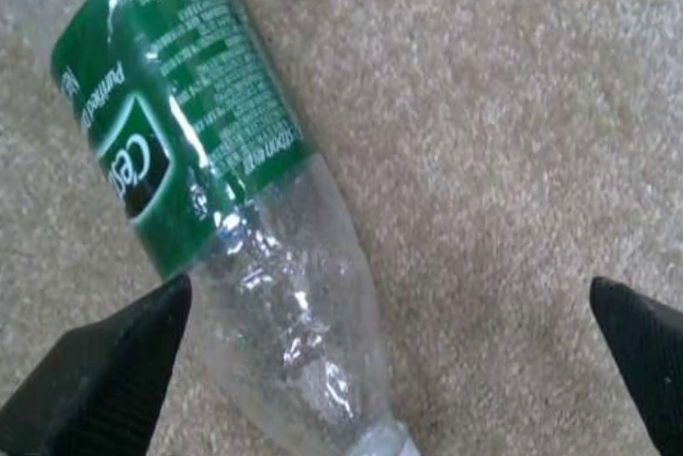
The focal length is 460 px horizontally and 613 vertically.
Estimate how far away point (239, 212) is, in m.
0.137
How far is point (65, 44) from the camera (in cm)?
13.8
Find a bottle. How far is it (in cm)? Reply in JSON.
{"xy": [257, 253], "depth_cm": 14.0}
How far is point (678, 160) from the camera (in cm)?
19.5
